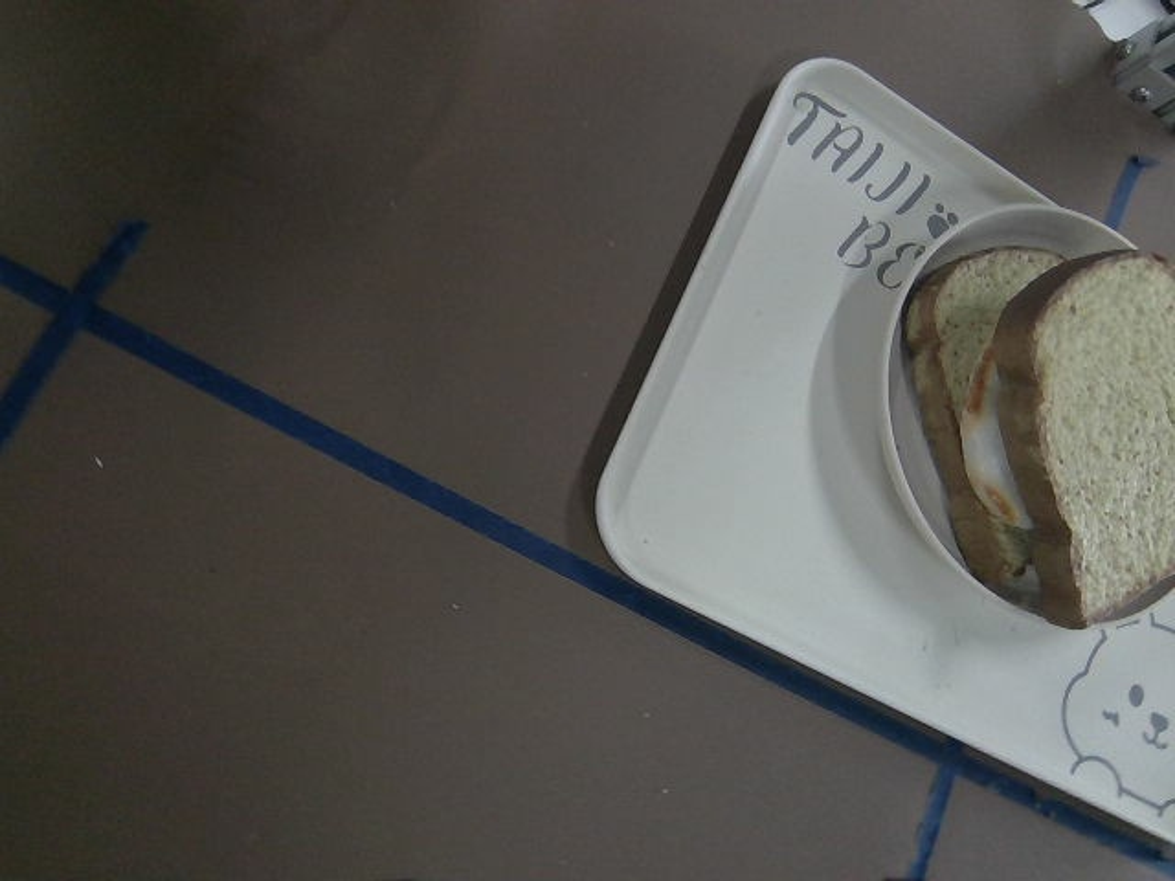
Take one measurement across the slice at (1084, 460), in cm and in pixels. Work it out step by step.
Physical size ≈ 15.2 cm
Opposite edges: (1084, 257), (1084, 624)
Size in the image = 624 - 257 = 367 px
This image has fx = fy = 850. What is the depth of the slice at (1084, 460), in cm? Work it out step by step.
Depth = focal length * physical size / size in the image = 850 * 15.2 / 367 = 35.2 cm
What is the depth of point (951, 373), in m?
0.385
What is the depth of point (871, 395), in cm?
39.5
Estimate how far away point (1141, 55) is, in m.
0.458
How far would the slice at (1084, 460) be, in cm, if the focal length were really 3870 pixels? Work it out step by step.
Depth = focal length * physical size / size in the image = 3870 * 15.2 / 367 = 160.3 cm
